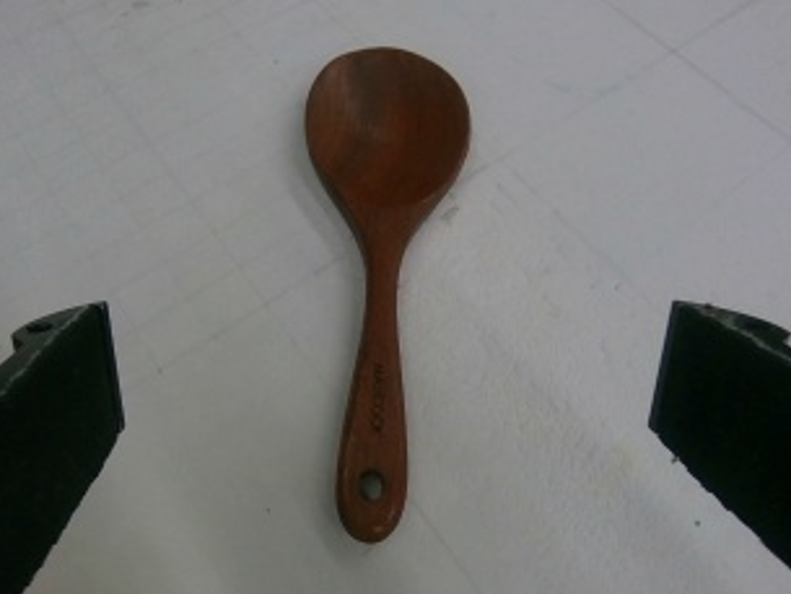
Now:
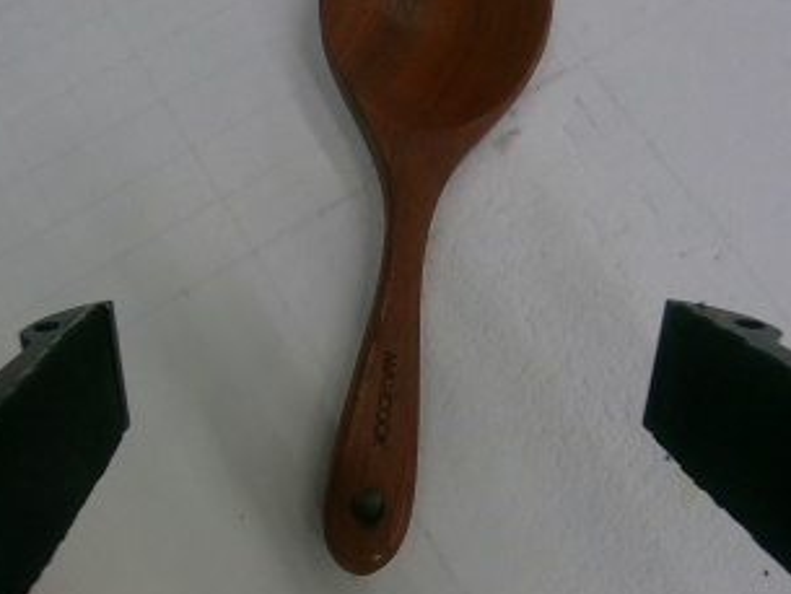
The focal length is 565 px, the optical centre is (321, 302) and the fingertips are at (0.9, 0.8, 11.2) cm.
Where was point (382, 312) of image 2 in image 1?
[368, 337]
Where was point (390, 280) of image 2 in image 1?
[372, 313]
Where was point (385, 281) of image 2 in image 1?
[369, 315]
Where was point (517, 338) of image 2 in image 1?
[475, 355]
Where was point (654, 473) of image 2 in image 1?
[597, 450]
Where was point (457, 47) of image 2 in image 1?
[407, 152]
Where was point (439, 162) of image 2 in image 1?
[402, 228]
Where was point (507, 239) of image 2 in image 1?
[459, 283]
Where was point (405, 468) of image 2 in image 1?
[398, 451]
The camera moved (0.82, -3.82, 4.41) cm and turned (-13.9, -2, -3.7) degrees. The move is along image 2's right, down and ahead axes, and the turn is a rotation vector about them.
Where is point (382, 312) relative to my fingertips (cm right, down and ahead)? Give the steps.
Same point in image 1: (368, 337)
Lens distortion: small
Without the rotation = (368, 337) rotated by (13.9, 2, 3.7) degrees = (391, 202)
Parallax in y = 202 - 312 = -110 px
Pixels from centre = 202 - 302 = -100 px
Depth = (focal length * move down - pixels from centre * move ahead) / parallax = (565 * (-3.82) - (-100) * 4.41) / (-110) = (-2158.3 - (-441)) / (-110) = -1717.3 / (-110) = 15.6 cm
Right of the camera = (x - centre x) * depth / focal length = (382 - 321) * 15.6 / 565 = 1.7 cm
Down from the camera = (y - centre y) * depth / focal length = (312 - 302) * 15.6 / 565 = 0.3 cm
Offset = (right, down, depth) - fingertips = (1.7, 0.3, 15.6) - (0.9, 0.8, 11.2) = (0.8, -0.5, 4.4) cm
Between the fingers? no
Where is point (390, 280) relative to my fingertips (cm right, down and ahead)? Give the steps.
Same point in image 1: (372, 313)
Lens distortion: small
Without the rotation = (372, 313) rotated by (13.9, 2, 3.7) degrees = (397, 178)
Parallax in y = 178 - 280 = -102 px
Pixels from centre = 178 - 302 = -124 px
Depth = (focal length * move down - pixels from centre * move ahead) / parallax = (565 * (-3.82) - (-124) * 4.41) / (-102) = (-2158.3 - (-546.84)) / (-102) = -1611.46 / (-102) = 15.8 cm
Right of the camera = (x - centre x) * depth / focal length = (390 - 321) * 15.8 / 565 = 1.9 cm
Down from the camera = (y - centre y) * depth / focal length = (280 - 302) * 15.8 / 565 = -0.6 cm
Offset = (right, down, depth) - fingertips = (1.9, -0.6, 15.8) - (0.9, 0.8, 11.2) = (1.0, -1.4, 4.6) cm
Between the fingers? no
